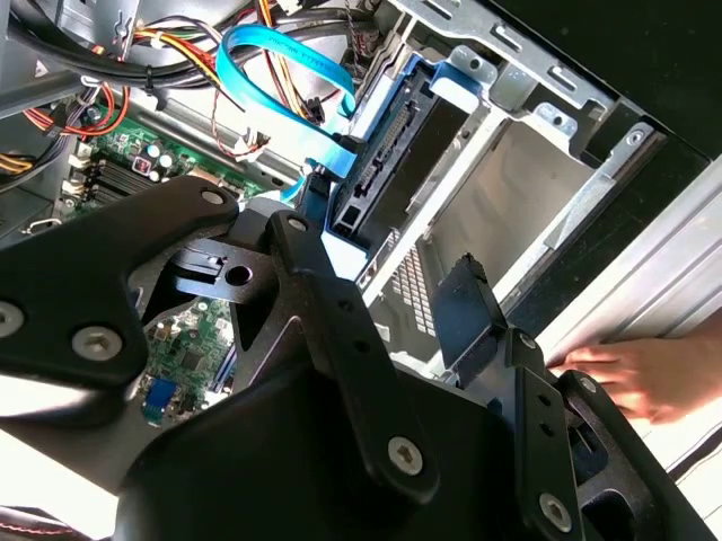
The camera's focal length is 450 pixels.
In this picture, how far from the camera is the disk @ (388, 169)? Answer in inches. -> I'd estimate 6.6in.
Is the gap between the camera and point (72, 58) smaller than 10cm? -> No
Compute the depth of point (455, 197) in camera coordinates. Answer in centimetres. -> It's roughly 32.6cm from the lens.
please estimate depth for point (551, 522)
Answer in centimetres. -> It's roughly 6.7cm from the lens.
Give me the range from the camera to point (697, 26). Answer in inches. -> 4.9in from the camera.
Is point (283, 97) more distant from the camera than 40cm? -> No
